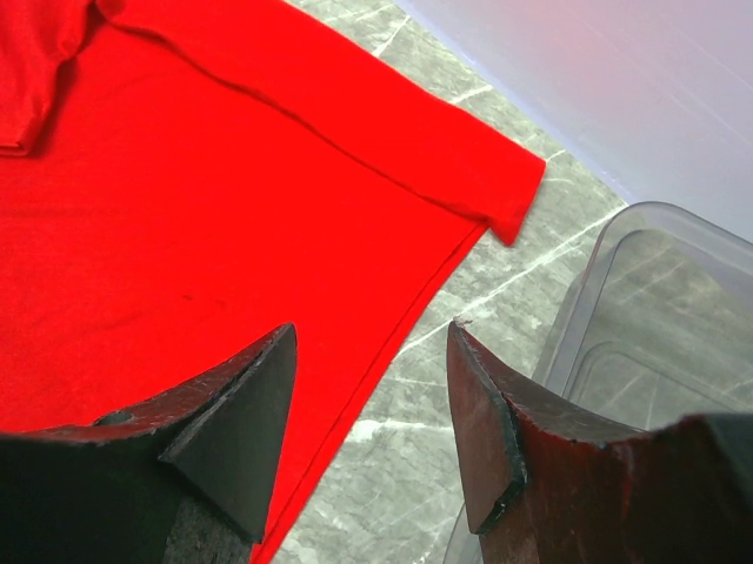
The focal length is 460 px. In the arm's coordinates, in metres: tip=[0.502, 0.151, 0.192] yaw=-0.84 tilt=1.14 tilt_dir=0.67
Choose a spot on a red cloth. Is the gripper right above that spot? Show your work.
Red cloth: at (231, 176)
Where the gripper would land: (347, 370)
Offset right in the picture ≈ -0.089 m
Offset up in the picture ≈ 0.139 m
Picture right, in the arm's axes = (cos(yaw), sin(yaw)) = (cos(-0.84), sin(-0.84)) = (0.667, -0.745)
Picture up, in the arm's axes = (-sin(yaw), cos(yaw)) = (0.745, 0.667)
Move = offset right × picture right + offset up × picture up = -0.089 × (0.667, -0.745) + 0.139 × (0.745, 0.667) = (0.044, 0.159) m
Goal = tip + move = (0.502, 0.151) + (0.044, 0.159) = (0.546, 0.310) m
Distance to move = √(0.044² + 0.159²) = 0.165 m
Lined up (within 0.02 m)? 0.165 ≥ 0.02, so no
